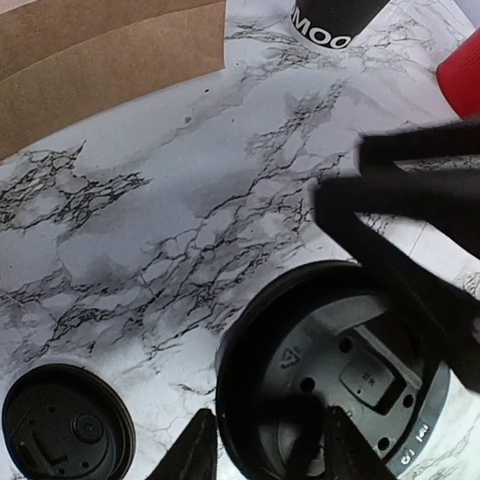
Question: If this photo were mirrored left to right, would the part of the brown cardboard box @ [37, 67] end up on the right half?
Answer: yes

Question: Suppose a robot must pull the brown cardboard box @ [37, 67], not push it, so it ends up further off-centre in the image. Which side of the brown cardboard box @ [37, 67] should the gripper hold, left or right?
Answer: left

